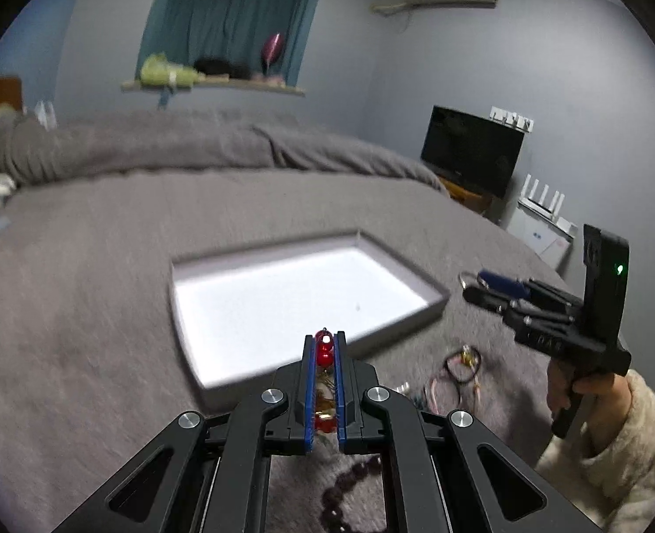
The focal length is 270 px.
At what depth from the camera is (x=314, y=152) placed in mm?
840

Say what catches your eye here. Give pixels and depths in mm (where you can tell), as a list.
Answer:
- dark screen [470,150]: 1450 mm
- white router [541,205]: 1200 mm
- red bead strand [324,346]
- dark bead bracelet [348,504]

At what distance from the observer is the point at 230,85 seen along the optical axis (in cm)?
178.7

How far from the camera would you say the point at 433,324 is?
307mm

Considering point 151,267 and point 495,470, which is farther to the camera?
point 151,267

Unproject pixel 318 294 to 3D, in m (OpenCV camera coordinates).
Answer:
(-0.011, 0.034, 0.330)

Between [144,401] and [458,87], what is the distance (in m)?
2.37

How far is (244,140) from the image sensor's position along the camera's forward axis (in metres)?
0.75

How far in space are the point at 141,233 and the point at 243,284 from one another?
0.22 m

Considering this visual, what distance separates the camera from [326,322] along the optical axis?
0.948 feet

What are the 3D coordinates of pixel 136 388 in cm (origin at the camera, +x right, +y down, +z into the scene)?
(-15.9, 9.9, 16.6)

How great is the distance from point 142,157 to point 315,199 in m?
0.53

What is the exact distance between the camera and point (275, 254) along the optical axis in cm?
36.7

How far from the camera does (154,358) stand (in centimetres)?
20.0

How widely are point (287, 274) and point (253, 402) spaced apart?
0.28 metres

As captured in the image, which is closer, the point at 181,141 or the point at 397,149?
the point at 181,141

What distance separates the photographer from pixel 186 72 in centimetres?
151.3

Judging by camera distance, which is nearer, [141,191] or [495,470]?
[495,470]
